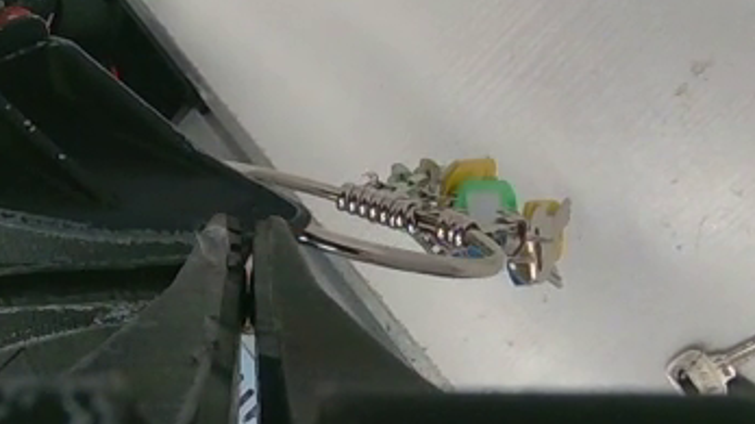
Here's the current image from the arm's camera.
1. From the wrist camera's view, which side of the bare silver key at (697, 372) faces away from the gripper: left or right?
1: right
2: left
1: right
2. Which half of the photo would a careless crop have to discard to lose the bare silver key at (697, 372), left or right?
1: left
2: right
2: right
